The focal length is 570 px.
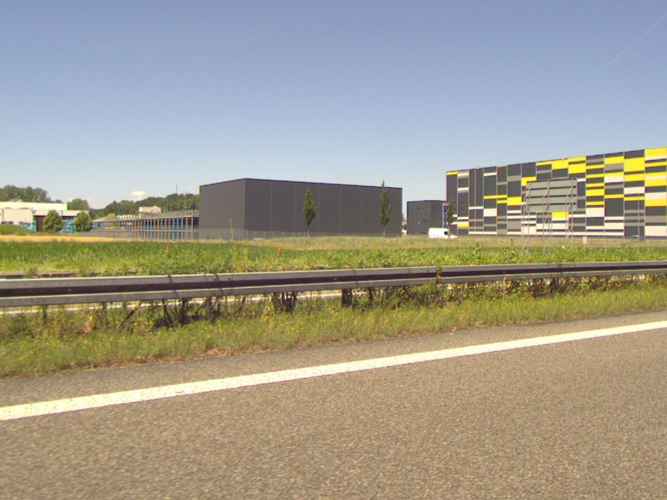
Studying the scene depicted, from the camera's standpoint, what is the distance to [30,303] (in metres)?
6.79

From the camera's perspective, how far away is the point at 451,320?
8.88 meters

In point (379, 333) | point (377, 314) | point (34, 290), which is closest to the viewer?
point (34, 290)

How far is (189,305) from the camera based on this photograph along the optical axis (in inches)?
317

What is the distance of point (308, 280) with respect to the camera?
8640 millimetres

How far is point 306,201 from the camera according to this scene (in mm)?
78534

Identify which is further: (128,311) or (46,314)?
(128,311)

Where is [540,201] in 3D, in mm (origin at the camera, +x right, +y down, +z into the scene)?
(16801, -3917, 48271)

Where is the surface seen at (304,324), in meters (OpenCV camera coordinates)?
(-0.40, 0.94, 7.63)

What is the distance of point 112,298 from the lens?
286 inches

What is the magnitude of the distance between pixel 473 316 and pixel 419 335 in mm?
1720

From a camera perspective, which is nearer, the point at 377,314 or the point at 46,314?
the point at 46,314

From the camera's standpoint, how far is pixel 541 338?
761 cm

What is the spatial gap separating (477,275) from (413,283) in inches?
67.2

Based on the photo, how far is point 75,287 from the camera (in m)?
6.66

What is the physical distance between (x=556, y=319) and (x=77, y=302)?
6981 mm

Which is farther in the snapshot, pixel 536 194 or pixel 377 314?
pixel 536 194

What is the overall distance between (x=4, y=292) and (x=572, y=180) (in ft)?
152

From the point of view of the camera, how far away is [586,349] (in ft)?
23.5

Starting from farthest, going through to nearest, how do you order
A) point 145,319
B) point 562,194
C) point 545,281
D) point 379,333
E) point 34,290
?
point 562,194
point 545,281
point 379,333
point 145,319
point 34,290

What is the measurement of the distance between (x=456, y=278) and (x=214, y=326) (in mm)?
5631

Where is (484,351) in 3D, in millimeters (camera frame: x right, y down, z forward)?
(1704, 1105, 6740)

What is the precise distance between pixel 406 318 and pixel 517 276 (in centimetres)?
407
